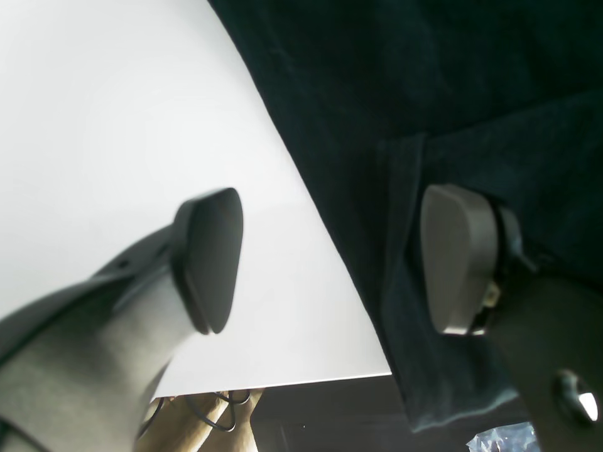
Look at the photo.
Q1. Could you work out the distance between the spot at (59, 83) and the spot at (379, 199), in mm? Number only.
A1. 179

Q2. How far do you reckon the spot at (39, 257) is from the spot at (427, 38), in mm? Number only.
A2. 251

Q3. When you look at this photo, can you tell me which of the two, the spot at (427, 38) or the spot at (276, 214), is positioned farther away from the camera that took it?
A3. spot at (276, 214)

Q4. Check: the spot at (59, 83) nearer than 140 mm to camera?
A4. no

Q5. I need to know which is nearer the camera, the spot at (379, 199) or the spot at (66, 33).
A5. spot at (379, 199)

